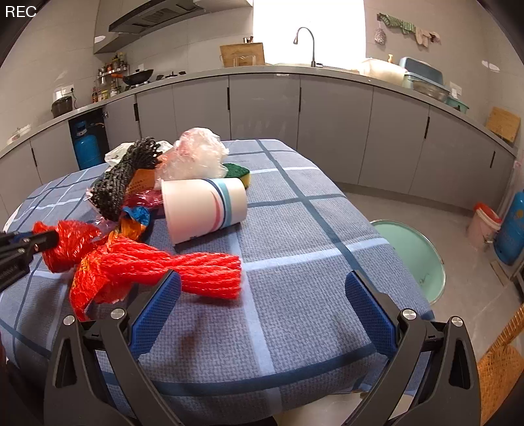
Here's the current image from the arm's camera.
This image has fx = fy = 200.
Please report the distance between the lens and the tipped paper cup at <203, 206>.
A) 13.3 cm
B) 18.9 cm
B
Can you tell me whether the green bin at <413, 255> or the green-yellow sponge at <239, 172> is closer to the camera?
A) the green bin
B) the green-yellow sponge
B
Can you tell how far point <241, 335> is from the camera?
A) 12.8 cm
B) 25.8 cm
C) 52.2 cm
A
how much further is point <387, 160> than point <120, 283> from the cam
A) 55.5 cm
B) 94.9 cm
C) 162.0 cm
B
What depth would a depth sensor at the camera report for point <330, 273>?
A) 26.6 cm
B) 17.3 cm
B
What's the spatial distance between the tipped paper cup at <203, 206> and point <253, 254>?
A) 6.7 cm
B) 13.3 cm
A
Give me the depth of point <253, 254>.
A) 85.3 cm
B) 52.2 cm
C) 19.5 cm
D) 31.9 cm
C
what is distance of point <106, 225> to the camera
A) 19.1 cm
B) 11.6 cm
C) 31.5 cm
A
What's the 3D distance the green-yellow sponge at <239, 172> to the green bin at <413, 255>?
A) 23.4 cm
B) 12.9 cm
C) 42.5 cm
C
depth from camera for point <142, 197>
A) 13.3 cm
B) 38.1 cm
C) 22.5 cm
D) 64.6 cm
C
